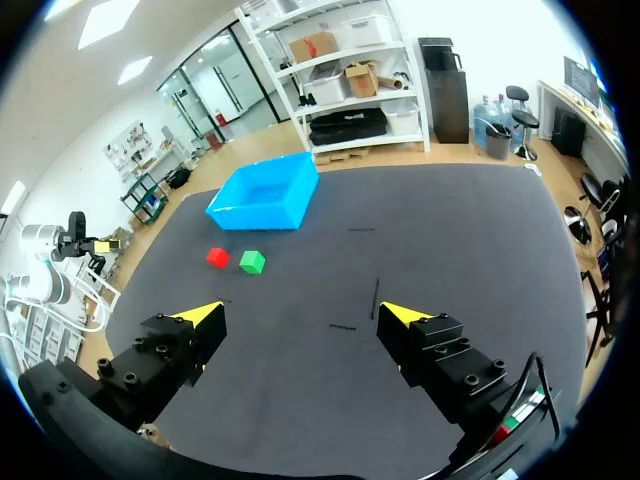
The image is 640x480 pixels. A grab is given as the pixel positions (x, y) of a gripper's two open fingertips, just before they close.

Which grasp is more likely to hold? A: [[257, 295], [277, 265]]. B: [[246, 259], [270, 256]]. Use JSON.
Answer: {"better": "B", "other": "misses"}

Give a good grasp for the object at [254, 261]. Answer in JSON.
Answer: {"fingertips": [[245, 277], [264, 251]]}

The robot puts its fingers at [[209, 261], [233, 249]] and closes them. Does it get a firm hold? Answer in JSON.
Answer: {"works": true}

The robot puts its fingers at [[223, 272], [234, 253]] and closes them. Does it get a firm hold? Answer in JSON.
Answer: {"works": false, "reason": "misses"}

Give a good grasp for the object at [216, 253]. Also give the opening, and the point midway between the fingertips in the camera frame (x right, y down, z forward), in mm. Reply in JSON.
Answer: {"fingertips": [[212, 269], [229, 249]], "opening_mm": 58, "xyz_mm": [-189, 56, 423]}

